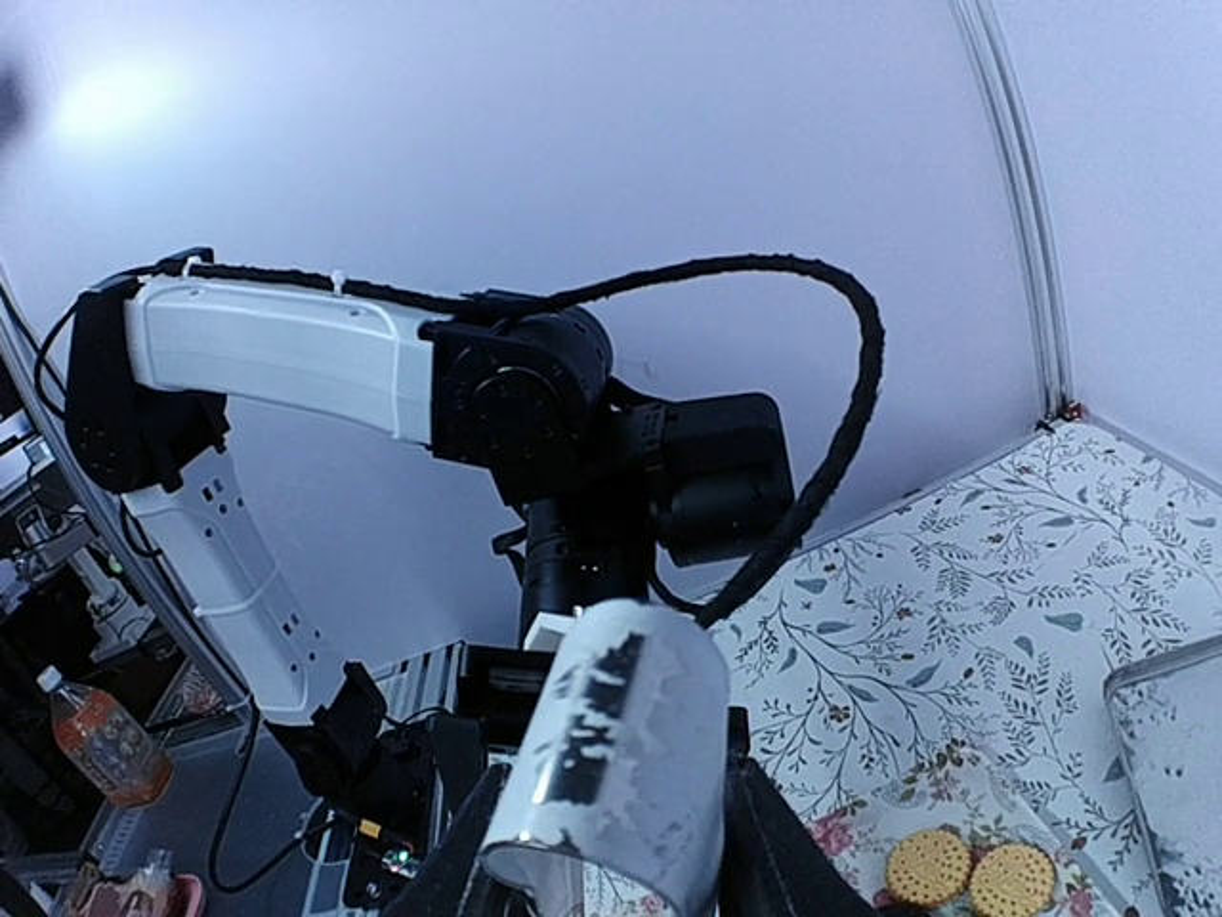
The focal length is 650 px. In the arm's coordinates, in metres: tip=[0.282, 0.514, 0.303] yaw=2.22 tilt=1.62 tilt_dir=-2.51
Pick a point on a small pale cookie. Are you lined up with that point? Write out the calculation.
Small pale cookie: at (930, 860)
Going straight down, the gripper lands at: (621, 788)
Offset right in the picture ≈ 0.073 m
Offset up in the picture ≈ 0.106 m (as if seen from straight overhead; perspective puts the point's pixel below the landing spot)
Picture right, in the arm's axes = (cos(yaw), sin(yaw)) = (cos(2.22), sin(2.22)) = (-0.605, 0.797)
Picture up, in the arm's axes = (-sin(yaw), cos(yaw)) = (-0.797, -0.605)
Move = offset right × picture right + offset up × picture up = 0.073 × (-0.605, 0.797) + 0.106 × (-0.797, -0.605) = (-0.129, -0.006) m
Target = tip + move = (0.282, 0.514) + (-0.129, -0.006) = (0.153, 0.508) m
Length of the move = √((-0.129)² + (-0.006)²) = 0.129 m
Lined up (within 0.02 m)? 0.129 ≥ 0.02, so no
